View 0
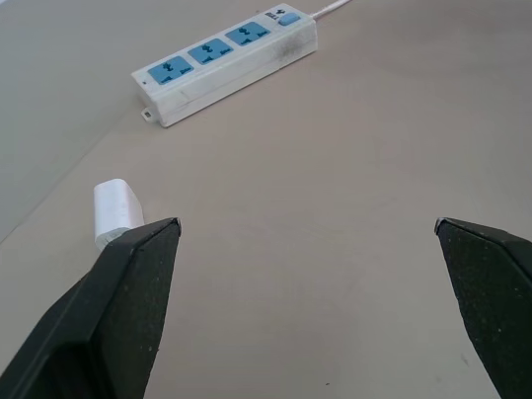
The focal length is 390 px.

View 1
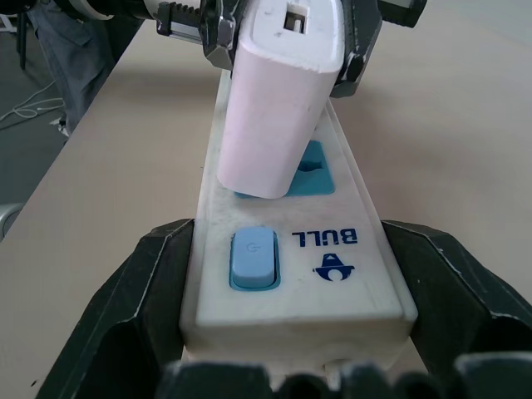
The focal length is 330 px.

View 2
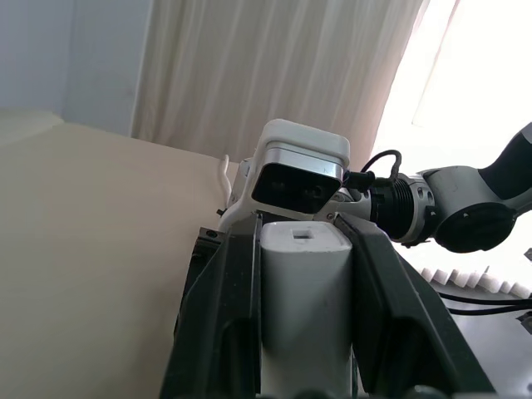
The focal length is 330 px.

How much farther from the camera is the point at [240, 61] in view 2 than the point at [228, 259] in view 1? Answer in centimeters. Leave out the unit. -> 108.9
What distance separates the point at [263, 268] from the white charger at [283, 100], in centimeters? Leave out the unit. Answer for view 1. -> 4.1
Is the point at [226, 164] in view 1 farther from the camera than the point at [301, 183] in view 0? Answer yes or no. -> no
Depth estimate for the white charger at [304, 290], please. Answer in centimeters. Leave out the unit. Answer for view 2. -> 7.3
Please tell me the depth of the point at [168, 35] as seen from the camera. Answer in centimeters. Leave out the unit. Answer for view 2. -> 114.3
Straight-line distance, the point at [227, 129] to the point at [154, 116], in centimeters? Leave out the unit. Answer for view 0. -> 7.1
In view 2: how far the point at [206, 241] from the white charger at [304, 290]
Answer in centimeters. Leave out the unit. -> 10.5
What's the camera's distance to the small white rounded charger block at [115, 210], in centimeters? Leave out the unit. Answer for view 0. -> 24.1
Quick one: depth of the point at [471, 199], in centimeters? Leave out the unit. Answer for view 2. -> 25.6
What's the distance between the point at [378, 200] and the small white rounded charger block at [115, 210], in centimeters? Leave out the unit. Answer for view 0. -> 16.7
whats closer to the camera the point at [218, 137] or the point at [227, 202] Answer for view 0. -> point at [227, 202]
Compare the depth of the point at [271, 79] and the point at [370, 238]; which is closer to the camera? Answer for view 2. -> point at [370, 238]
